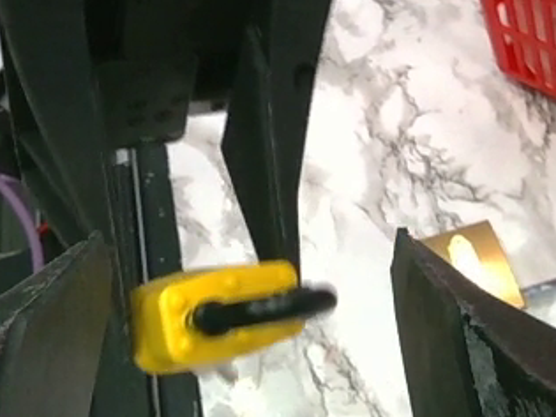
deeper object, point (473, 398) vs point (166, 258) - point (166, 258)
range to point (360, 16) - 63 cm
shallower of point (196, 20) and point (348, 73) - point (196, 20)
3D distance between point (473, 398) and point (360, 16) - 58 cm
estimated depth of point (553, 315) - 43 cm
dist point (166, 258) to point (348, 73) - 22 cm
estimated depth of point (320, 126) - 57 cm
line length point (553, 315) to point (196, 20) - 32 cm
